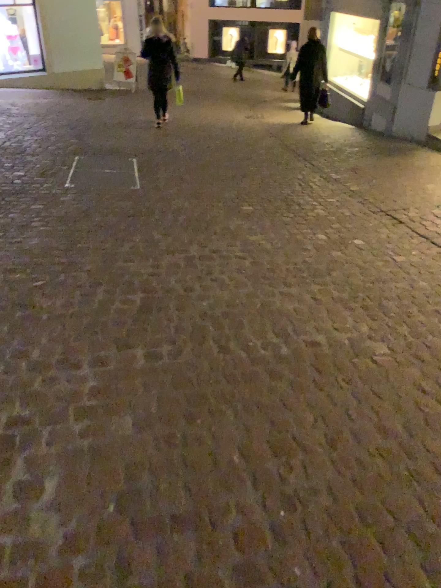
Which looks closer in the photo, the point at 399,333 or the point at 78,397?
the point at 78,397

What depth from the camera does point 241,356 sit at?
2.17 meters

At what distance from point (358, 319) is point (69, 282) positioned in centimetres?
158

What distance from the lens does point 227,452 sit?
1641mm

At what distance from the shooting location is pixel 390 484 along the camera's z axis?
5.15 ft

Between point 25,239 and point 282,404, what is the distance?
7.12ft

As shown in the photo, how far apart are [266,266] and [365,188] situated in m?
2.37

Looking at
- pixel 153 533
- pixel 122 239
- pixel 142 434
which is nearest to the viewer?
pixel 153 533

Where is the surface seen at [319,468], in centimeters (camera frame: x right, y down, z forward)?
(33, 60, 161)

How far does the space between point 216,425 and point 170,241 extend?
1787 mm

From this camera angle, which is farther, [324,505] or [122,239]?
[122,239]

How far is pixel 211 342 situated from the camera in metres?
2.26

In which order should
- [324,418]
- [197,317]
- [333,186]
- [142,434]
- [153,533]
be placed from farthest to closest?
[333,186]
[197,317]
[324,418]
[142,434]
[153,533]

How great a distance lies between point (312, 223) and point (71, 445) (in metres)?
2.76

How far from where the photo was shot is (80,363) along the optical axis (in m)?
2.05

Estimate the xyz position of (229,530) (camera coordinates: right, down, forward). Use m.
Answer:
(0.03, 0.69, 1.38)

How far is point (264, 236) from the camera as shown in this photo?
350 centimetres

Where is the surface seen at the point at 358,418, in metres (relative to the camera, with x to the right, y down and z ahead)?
(0.53, 0.50, 1.85)

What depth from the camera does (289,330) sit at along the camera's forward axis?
7.83ft

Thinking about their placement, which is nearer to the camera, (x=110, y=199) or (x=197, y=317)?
(x=197, y=317)

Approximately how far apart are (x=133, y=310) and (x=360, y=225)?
7.33 feet

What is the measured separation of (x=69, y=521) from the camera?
4.52ft

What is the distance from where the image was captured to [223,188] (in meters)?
4.55
